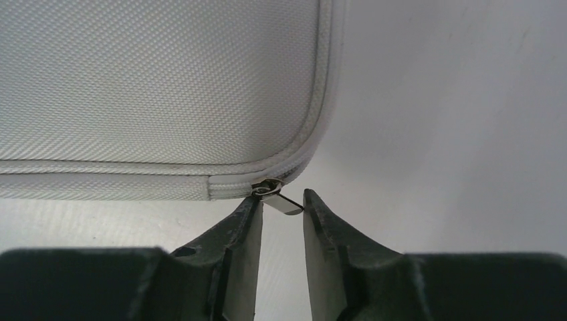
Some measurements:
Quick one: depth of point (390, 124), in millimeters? 221 mm.
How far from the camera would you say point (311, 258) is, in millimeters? 102 mm.
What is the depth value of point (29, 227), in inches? 7.6 in.
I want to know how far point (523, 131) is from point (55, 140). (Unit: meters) 0.320 m.
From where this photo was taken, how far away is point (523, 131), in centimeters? 24.3 cm.
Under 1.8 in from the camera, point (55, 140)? No.
